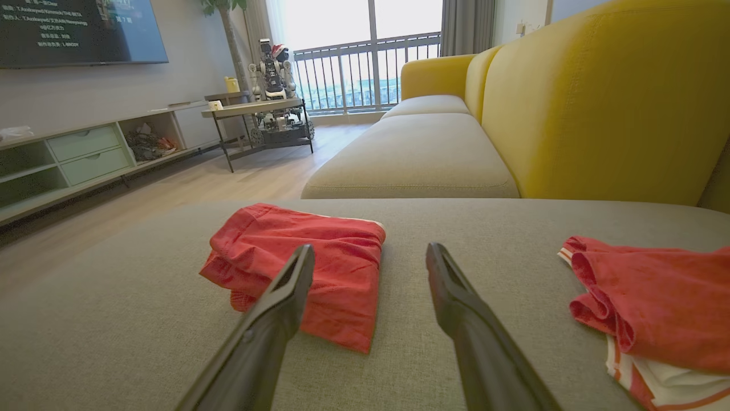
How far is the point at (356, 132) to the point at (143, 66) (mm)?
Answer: About 2078 millimeters
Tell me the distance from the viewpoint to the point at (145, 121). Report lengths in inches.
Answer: About 92.3 inches
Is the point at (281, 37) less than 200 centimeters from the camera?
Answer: No
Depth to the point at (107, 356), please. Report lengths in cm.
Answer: About 26.1 centimeters
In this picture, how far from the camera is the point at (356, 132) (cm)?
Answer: About 332.5 centimeters
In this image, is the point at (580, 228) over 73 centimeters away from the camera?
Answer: No
